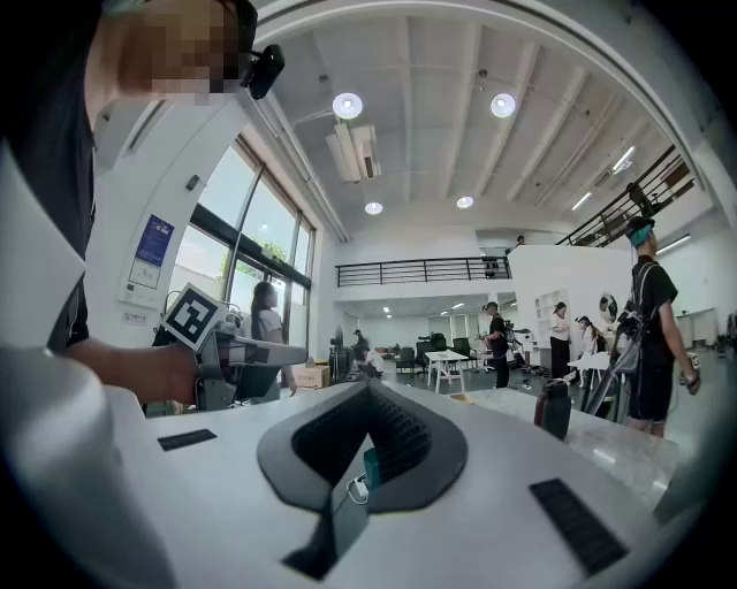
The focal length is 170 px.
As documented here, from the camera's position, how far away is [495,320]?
108.78 inches

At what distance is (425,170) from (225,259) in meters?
5.844

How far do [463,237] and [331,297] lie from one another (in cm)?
497.3

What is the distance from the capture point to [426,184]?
207.19 inches

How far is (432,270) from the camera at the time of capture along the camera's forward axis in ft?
17.769

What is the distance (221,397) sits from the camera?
164mm

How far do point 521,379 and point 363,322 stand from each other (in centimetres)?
726.4

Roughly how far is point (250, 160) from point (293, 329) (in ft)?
11.972

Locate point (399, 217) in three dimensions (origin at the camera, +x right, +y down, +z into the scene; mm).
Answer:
(1043, -2897, 5967)

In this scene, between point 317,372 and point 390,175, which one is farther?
point 390,175

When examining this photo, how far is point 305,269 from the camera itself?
4668 millimetres

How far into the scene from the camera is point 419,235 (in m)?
5.746

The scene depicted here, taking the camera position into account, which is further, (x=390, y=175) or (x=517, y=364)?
(x=390, y=175)

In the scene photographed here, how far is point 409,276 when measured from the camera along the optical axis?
5518 mm

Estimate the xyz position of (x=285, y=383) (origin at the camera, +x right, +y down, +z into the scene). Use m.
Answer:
(-1.793, 1.815, 3.239)

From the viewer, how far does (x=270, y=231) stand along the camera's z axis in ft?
10.220

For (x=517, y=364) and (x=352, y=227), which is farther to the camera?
(x=352, y=227)
